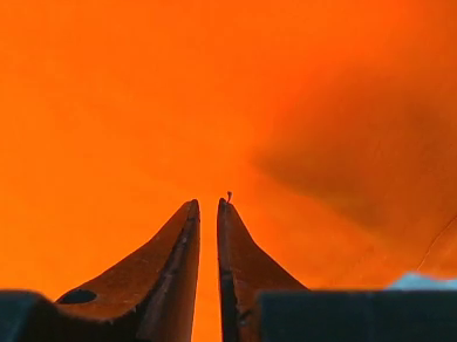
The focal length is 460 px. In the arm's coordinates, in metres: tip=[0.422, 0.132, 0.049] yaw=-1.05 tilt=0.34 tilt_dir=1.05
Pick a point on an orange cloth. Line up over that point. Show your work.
Orange cloth: at (69, 49)
Where the gripper would land: (225, 157)
Gap right in the picture: about -0.055 m
Gap up in the picture: about 0.041 m
Picture right, in the arm's axes = (cos(yaw), sin(yaw)) = (cos(-1.05), sin(-1.05)) = (0.498, -0.867)
Picture up, in the arm's axes = (-sin(yaw), cos(yaw)) = (0.867, 0.498)
Move = gap right * picture right + gap up * picture up = -0.055 * (0.498, -0.867) + 0.041 * (0.867, 0.498) = (0.008, 0.068) m
Goal = tip + move = (0.422, 0.132) + (0.008, 0.068) = (0.430, 0.200) m
Distance to move = sqrt(0.008^2 + 0.068^2) = 0.068 m
Lined up before moving (within 0.02 m)? 0.068 >= 0.02, so no
